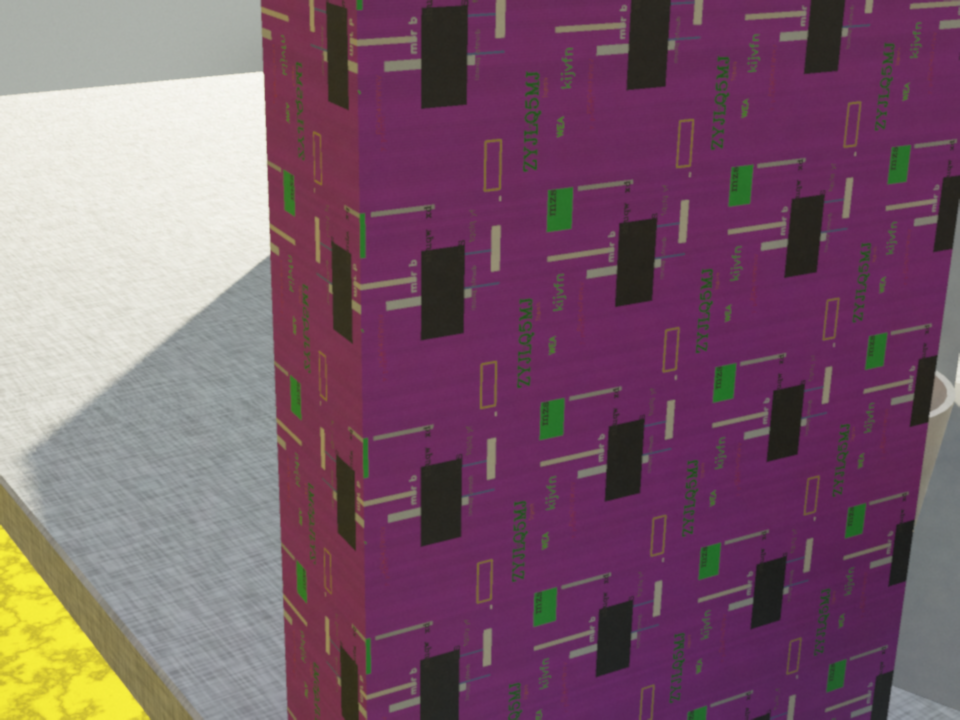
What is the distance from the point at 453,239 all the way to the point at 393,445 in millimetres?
54

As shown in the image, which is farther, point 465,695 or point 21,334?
point 21,334

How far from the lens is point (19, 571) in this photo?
1960mm

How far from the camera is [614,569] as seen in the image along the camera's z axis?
0.412 metres

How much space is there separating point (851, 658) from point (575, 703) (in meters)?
0.110

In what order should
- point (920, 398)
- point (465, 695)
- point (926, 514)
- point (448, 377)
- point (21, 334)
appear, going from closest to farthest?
point (448, 377), point (465, 695), point (920, 398), point (926, 514), point (21, 334)

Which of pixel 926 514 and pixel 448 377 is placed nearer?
pixel 448 377

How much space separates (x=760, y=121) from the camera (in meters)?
0.385

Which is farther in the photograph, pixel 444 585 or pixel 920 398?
pixel 920 398

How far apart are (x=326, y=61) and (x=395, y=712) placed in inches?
6.82

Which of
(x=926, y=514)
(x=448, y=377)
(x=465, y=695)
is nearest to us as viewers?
(x=448, y=377)

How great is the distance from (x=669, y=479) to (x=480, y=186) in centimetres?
11.2

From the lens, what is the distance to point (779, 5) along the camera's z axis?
1.232ft

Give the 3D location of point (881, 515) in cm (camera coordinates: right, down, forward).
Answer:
(12.8, 5.0, 46.1)

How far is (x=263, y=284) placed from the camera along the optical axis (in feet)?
3.124

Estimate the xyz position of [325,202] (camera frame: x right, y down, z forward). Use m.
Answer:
(-0.038, -0.038, 0.353)

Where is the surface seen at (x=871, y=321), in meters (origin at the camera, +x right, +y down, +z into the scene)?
(0.117, -0.011, 0.430)

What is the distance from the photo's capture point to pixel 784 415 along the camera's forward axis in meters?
0.425

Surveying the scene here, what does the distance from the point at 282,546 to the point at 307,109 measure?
137mm

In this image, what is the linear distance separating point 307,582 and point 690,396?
0.120m

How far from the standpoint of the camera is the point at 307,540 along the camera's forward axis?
0.405 metres

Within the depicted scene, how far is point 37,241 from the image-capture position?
3.398 ft

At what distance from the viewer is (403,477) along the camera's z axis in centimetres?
36.6
